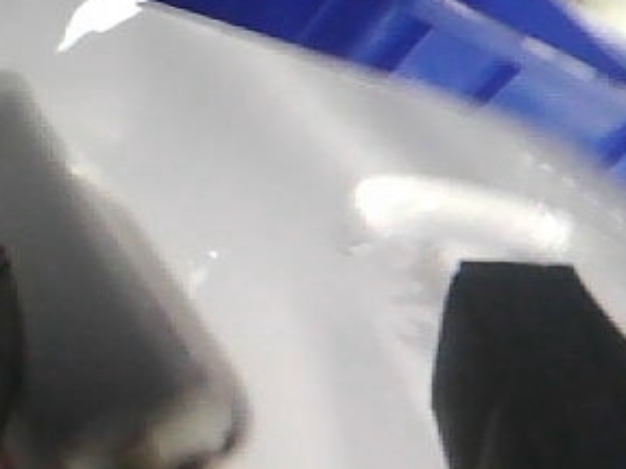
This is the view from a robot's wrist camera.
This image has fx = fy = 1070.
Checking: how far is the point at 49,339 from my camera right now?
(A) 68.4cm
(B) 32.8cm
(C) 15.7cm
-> C
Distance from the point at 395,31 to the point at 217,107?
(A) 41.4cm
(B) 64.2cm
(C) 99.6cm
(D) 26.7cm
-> A
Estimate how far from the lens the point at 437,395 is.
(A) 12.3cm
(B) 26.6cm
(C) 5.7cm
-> A
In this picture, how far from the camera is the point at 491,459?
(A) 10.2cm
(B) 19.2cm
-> A
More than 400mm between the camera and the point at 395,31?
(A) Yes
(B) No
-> A
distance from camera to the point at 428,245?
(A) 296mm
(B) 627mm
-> A
